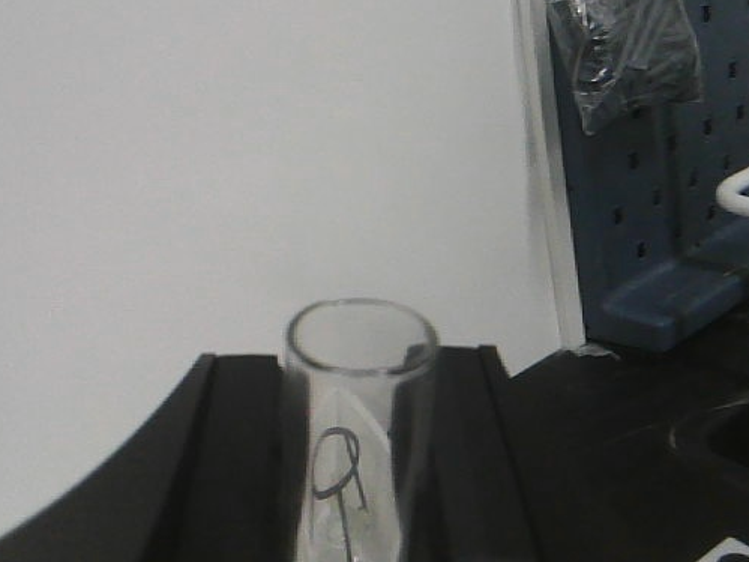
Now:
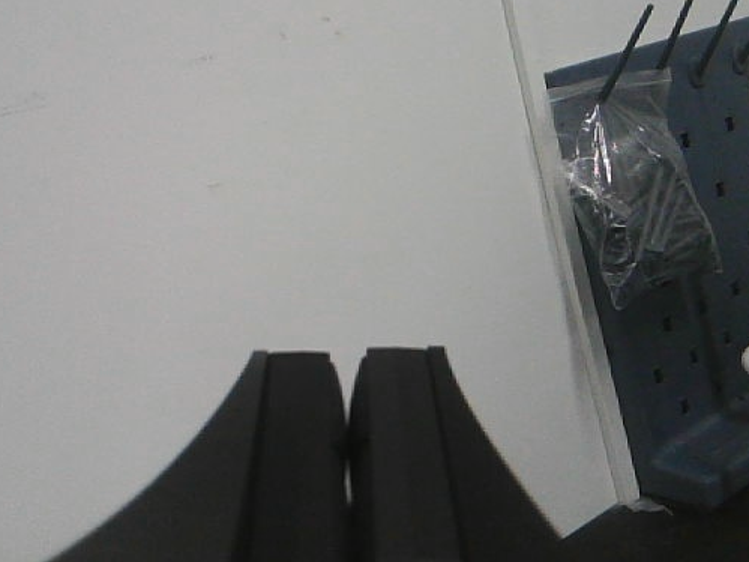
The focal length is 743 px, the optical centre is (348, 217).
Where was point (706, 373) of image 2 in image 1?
[666, 216]
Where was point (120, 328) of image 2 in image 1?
out of view
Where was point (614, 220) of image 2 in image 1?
[595, 30]
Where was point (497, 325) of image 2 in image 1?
[451, 150]
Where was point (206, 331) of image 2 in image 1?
[100, 128]
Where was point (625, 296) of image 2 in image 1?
[597, 120]
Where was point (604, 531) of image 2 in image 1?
[546, 374]
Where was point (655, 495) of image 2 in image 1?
[602, 339]
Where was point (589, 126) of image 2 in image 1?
out of view
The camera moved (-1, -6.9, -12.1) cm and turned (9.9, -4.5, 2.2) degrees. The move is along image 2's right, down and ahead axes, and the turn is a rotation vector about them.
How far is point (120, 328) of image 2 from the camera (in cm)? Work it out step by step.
In image 1: out of view, so can't triangulate
Estimated depth ≈ 66.7 cm
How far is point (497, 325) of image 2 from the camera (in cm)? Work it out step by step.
In image 1: (451, 150)
Lens distortion: small
With the camera's turn undone = (451, 150) rotated by (-9.9, 4.5, -2.2) degrees = (511, 274)
Disparity in y = 274 − 325 = -51 px
Pixels from centre = 274 − 217 = 57 px
Depth = (focal length × move down − pixels from centre × move ahead) / disparity = (743 × (-6.9) − 57 × (-12.1)) / (-51) = (-5126.7 − (-689.7)) / (-51) = -4437 / (-51) = 87.0 cm
